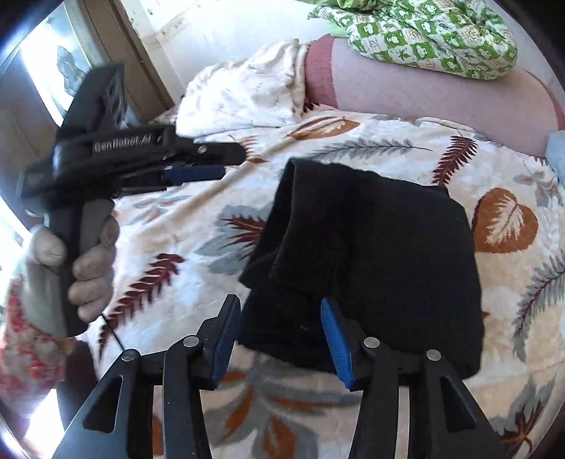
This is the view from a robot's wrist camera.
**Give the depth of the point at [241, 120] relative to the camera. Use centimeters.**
Roughly 44.9 centimeters.

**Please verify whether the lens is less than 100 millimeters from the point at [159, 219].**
No.

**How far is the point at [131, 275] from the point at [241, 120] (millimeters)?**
Roughly 404 millimeters.

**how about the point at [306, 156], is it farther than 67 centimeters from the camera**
No.

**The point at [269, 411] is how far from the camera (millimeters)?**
Roughly 138 millimeters.

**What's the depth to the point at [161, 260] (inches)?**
Roughly 10.8 inches.

